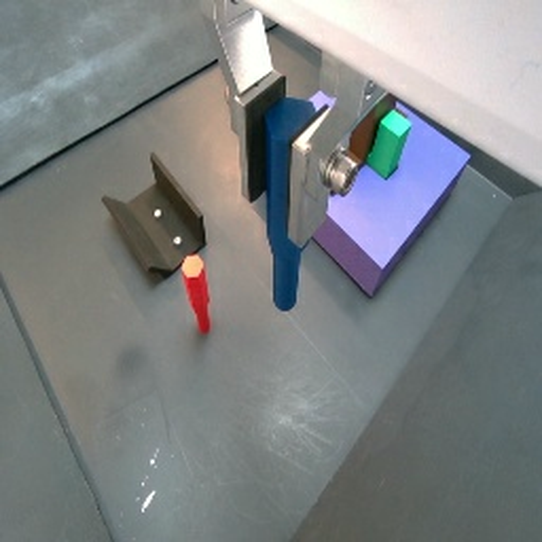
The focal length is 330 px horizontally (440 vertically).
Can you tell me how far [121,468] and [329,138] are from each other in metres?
0.345

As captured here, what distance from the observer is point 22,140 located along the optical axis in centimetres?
50.6

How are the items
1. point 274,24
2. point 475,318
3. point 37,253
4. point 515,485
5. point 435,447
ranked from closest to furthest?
point 515,485 < point 435,447 < point 475,318 < point 37,253 < point 274,24

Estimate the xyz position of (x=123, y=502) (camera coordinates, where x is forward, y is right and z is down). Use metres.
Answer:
(0.329, -0.142, 0.175)

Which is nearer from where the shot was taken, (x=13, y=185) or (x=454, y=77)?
(x=454, y=77)

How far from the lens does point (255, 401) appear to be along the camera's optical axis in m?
0.378

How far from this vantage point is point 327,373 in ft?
1.295

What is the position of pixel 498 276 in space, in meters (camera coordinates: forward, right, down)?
(0.413, 0.295, 0.005)

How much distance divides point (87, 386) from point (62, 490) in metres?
0.088

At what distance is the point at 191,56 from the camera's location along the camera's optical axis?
635 mm

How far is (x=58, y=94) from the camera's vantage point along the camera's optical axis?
1.725ft

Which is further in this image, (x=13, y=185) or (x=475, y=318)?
(x=13, y=185)

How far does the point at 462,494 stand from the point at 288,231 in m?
0.232

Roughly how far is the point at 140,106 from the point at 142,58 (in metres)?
0.064

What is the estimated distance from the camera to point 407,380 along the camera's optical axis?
14.74 inches

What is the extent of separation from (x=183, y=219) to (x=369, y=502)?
35.1 cm

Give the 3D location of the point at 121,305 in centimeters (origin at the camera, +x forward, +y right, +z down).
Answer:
(42.4, -18.4, 3.4)

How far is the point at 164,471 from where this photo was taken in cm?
34.3

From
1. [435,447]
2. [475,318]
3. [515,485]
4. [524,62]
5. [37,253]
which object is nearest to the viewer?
[524,62]

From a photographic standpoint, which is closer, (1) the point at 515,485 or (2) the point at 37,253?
(1) the point at 515,485

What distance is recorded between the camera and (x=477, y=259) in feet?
1.530

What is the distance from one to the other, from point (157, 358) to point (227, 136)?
315mm

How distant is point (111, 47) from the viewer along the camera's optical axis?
0.560m
